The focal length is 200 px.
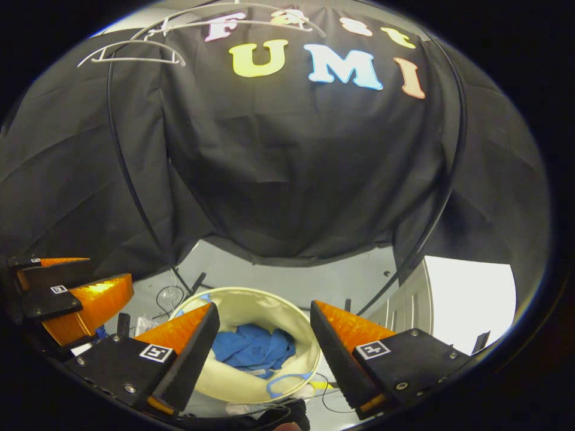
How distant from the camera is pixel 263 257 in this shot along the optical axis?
1.057 metres

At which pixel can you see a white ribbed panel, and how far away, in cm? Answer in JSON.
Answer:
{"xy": [405, 306], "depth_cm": 40.5}

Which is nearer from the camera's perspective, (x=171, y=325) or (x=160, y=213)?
(x=171, y=325)

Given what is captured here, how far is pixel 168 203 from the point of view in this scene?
845 millimetres

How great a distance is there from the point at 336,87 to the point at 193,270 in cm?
128.4

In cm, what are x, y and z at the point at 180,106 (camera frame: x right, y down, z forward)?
(-49.2, -60.9, 67.6)

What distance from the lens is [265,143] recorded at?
0.743m

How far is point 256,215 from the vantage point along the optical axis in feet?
2.943

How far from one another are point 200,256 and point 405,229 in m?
1.283

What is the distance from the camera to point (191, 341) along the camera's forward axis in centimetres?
7.3

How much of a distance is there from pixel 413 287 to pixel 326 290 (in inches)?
24.53

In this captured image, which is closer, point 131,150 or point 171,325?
point 171,325

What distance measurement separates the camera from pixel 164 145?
0.795 m

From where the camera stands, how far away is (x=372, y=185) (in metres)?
0.829

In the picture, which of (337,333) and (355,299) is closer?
(337,333)

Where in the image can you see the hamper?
(237, 387)

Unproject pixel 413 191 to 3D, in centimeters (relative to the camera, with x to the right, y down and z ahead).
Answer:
(67.8, -14.8, 85.4)

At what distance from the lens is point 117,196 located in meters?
0.579

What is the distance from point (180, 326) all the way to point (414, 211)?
3.984 ft
